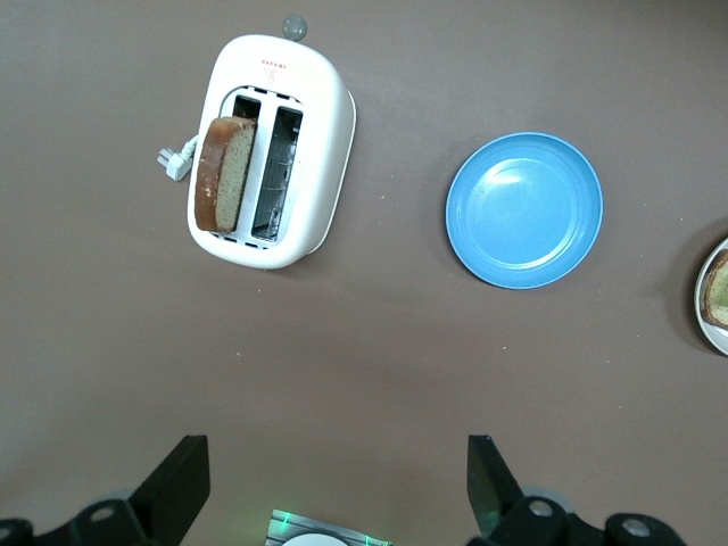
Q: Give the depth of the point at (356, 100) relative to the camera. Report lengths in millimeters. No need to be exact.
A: 562
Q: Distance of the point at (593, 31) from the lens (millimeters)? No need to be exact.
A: 533
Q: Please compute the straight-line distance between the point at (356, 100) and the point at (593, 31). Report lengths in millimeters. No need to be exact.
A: 300
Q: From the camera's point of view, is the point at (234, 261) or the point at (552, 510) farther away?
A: point at (234, 261)
